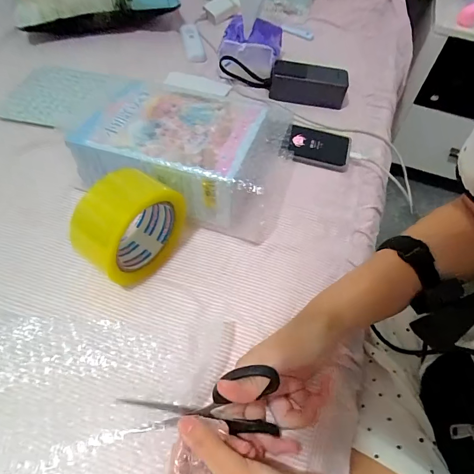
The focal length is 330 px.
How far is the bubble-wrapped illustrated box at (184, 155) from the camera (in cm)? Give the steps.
Edges: (71, 123), (286, 189)
True size ≈ 28.9 cm
Size in pixels = √((286 - 71)² + (189 - 123)²) = 225 px
Distance = focal length × true size / size in pixels = 330 × 28.9 / 225 = 42.4 cm
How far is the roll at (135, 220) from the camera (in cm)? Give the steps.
Edges: (164, 184), (96, 267)
True size ≈ 11.2 cm
Size in pixels = √((164 - 96)² + (267 - 184)²) = 107 px
Distance = focal length × true size / size in pixels = 330 × 11.2 / 107 = 34.5 cm
